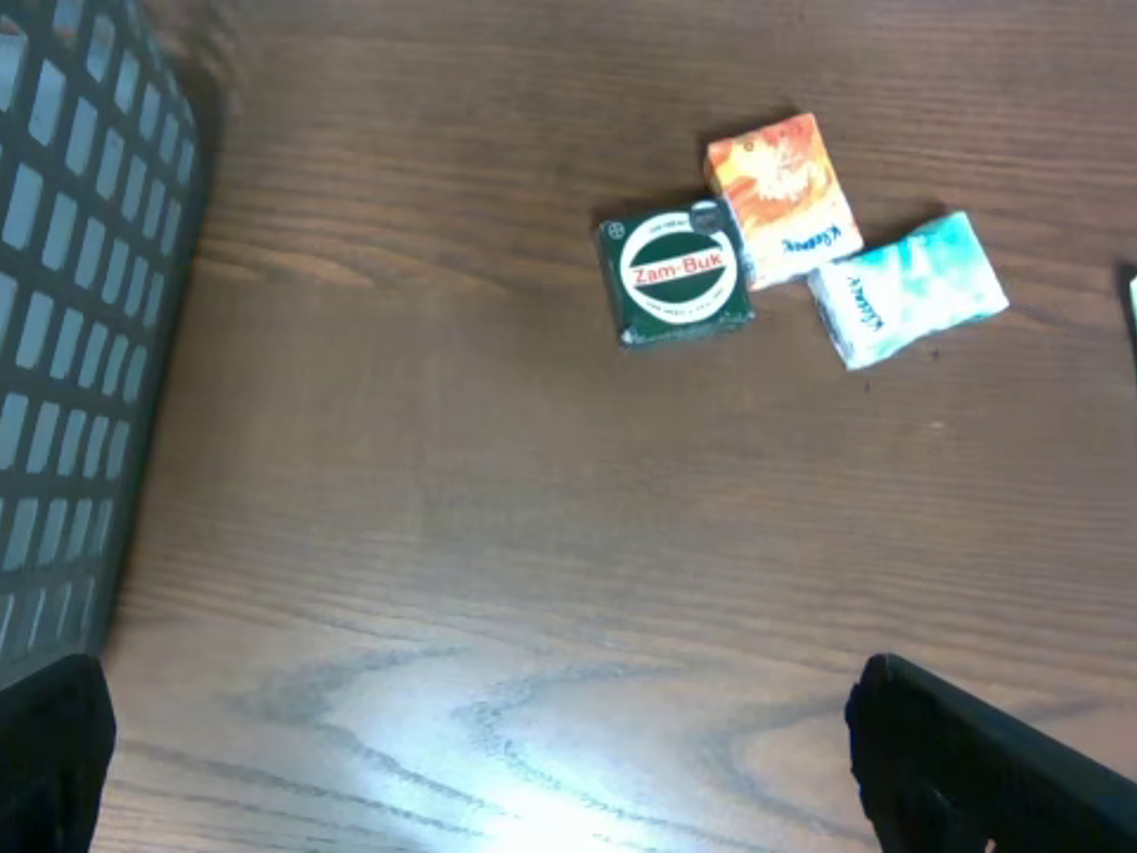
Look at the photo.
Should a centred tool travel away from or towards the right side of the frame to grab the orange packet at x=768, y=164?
towards
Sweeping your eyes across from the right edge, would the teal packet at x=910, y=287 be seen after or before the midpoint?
before
